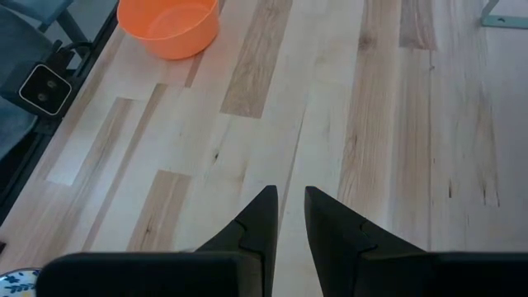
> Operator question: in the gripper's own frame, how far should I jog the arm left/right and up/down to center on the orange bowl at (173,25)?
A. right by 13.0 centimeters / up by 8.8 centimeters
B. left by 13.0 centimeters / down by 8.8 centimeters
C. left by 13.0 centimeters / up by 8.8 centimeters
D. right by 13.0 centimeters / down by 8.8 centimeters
C.
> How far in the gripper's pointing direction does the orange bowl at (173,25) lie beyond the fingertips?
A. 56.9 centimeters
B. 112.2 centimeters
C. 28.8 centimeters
C.
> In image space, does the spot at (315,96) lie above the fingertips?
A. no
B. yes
B.
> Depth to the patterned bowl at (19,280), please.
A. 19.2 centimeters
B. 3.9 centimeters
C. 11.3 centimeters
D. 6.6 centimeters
A.
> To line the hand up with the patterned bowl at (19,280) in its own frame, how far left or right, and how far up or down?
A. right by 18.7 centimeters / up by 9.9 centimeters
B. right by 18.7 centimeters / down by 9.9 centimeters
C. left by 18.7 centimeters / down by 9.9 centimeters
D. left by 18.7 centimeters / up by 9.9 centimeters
C.
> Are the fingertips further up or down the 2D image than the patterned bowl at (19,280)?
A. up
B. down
A.
